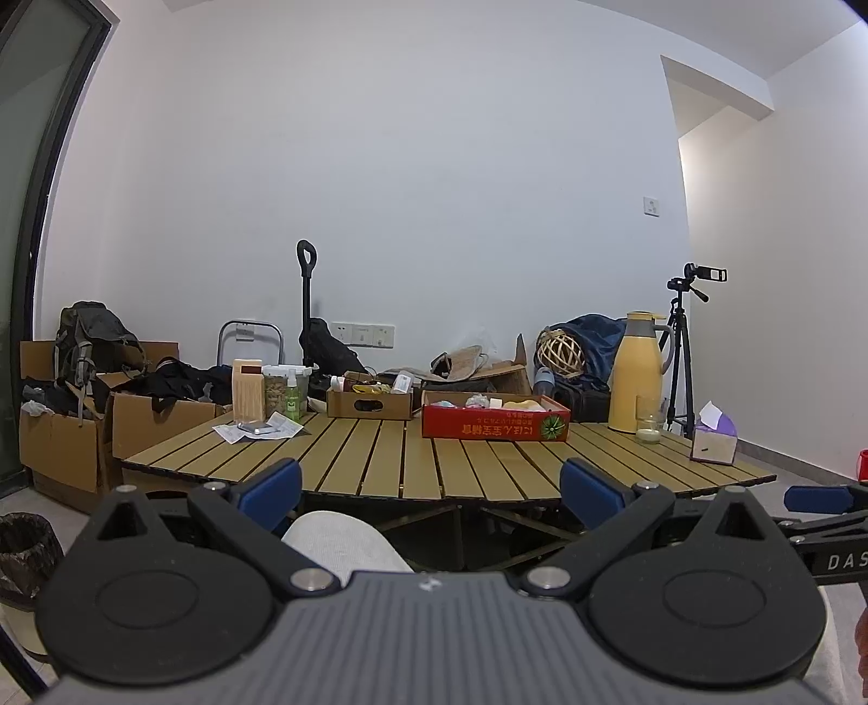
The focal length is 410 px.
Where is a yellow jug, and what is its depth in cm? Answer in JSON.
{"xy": [640, 368], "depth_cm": 92.3}
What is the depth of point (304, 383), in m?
0.987
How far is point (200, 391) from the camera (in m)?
1.145
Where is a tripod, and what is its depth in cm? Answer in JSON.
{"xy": [682, 284], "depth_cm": 135.1}
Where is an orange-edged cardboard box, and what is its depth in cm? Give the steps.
Location: (441, 422)
Edge pixels: (421, 414), (569, 418)
Size in the image = √((569 - 421)² + (418 - 414)²) = 148 px
True size ≈ 32.7 cm
Distance from the camera = focal length · true size / size in the image = 410 · 32.7 / 148 = 90.6 cm
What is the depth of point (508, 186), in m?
1.603
